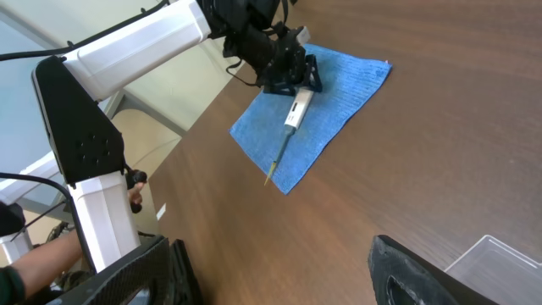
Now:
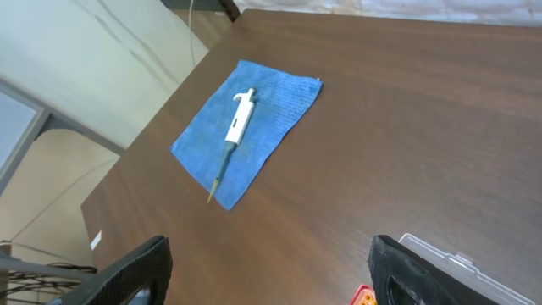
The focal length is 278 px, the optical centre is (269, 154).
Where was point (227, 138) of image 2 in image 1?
[286, 122]
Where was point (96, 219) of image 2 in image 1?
[162, 192]
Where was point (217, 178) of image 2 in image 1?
[274, 161]
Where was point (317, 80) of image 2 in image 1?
[385, 63]
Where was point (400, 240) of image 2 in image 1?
[477, 242]
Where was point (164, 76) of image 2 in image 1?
[224, 62]
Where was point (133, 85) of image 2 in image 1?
[194, 70]
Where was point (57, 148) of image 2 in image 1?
[128, 127]
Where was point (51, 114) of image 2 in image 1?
[124, 96]
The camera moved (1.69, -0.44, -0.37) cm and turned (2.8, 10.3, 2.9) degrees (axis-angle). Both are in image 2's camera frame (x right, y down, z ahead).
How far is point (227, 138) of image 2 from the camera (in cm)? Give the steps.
In image 1: (286, 122)
Lens distortion: small
With the camera's turn undone = (286, 122) rotated by (-2.8, -10.3, -2.9) degrees = (235, 136)
Shift in x = 235 − 227 = 8 px, too small to triangulate
Depth by eye ≈ 58.7 cm
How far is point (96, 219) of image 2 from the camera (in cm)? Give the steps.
In image 1: (162, 192)
Lens distortion: small
With the camera's turn undone = (162, 192) rotated by (-2.8, -10.3, -2.9) degrees = (101, 217)
Shift in x = 101 − 96 = 5 px, too small to triangulate
Depth by eye ≈ 74.4 cm
